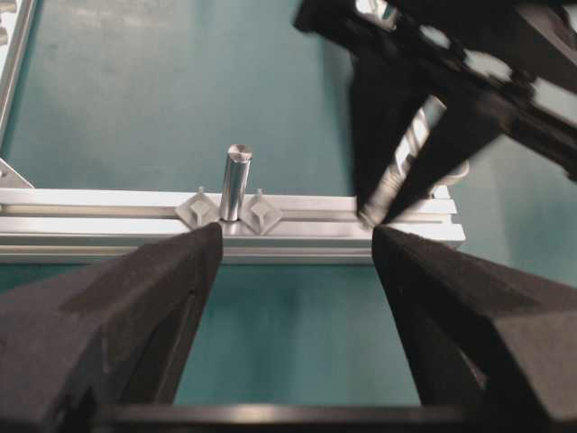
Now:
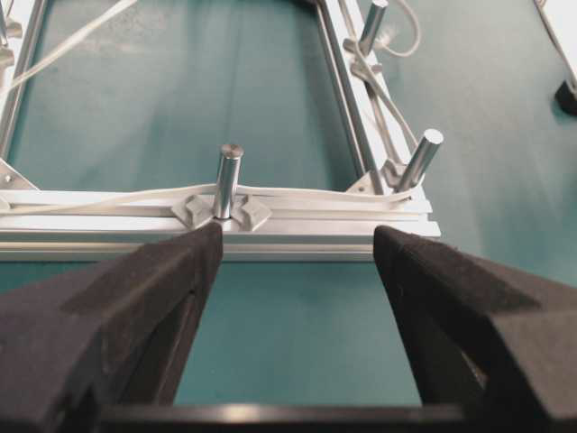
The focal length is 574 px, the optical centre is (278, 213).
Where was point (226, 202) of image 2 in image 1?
[234, 203]
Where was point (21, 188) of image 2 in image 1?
[14, 185]
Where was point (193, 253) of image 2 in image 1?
on the gripper
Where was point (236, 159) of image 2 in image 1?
[245, 162]
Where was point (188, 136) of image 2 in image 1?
[196, 123]
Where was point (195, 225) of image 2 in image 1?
[198, 226]
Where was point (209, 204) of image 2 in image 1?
[215, 205]
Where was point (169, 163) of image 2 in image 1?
[174, 153]
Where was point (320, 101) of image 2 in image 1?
[338, 83]
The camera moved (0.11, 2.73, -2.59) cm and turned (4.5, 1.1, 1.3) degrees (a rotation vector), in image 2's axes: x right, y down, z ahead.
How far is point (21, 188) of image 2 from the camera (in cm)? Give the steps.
In image 1: (14, 185)
Lens distortion: small
Corrected for the turn = (14, 185) rotated by (-4.5, -1.1, -1.3) degrees = (1, 236)
Parallax in y = 236 − 188 = 48 px
Pixels from centre = 236 − 213 = 23 px
Depth = (focal length × move down − pixels from centre × move ahead) / parallax = (574 × 2.73 − 23 × (-2.59)) / 48 = (1567.02 − (-59.57)) / 48 = 1626.59 / 48 = 33.9 cm
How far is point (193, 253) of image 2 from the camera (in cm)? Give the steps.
In image 1: it moves with the camera, so can't triangulate
Depth by eye ≈ 13.3 cm
